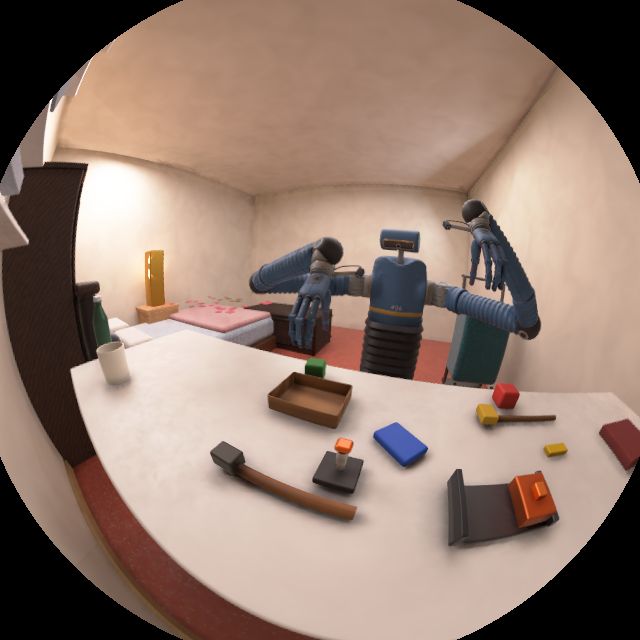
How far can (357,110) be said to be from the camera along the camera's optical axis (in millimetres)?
1381

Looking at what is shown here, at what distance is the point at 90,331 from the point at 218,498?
1.345m

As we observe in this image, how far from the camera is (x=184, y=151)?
73.46 inches

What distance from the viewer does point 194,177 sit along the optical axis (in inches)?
105.35

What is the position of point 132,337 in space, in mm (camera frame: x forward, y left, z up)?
(1185, 1480, -138)

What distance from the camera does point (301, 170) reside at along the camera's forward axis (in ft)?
9.955

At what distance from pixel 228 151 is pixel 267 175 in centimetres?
111.7

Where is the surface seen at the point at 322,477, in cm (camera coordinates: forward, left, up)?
(22.7, -0.3, -21.2)

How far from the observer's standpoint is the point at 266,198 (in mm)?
4263

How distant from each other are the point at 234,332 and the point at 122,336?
1.214m

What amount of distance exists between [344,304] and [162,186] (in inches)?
157.87

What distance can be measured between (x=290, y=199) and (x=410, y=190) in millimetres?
2529

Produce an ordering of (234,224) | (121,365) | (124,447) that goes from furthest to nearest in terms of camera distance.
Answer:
1. (234,224)
2. (121,365)
3. (124,447)

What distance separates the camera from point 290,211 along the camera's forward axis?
4.132 meters

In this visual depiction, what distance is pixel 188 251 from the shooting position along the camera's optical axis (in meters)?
3.047

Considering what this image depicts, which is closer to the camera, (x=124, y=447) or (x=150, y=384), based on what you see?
(x=124, y=447)

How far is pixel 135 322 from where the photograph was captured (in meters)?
2.283

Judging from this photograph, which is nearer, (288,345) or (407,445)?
(407,445)

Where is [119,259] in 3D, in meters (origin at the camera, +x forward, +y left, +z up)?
(1.874, 2.785, 0.840)

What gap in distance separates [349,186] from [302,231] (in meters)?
1.369

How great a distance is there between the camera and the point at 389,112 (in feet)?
4.347

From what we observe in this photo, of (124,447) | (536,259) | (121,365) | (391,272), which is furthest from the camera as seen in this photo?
(536,259)

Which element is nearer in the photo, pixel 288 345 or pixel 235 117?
pixel 235 117
